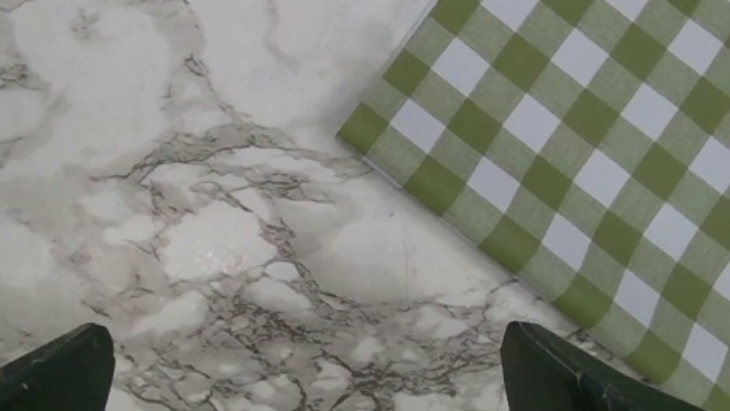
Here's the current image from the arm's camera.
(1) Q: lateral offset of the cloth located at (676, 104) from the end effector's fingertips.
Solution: I'd say 0.198 metres to the right.
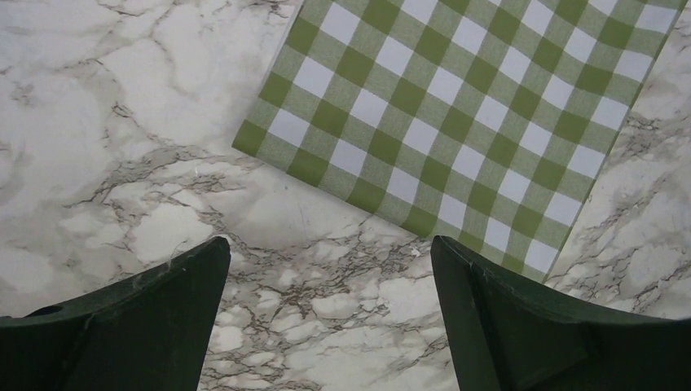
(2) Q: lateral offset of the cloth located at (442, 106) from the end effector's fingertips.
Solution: I'd say 0.088 metres to the right.
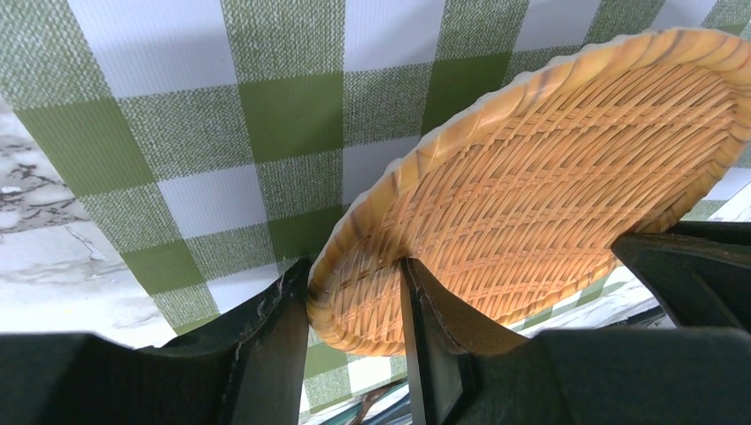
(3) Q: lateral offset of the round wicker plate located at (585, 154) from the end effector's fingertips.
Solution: I'd say 0.083 metres to the right.
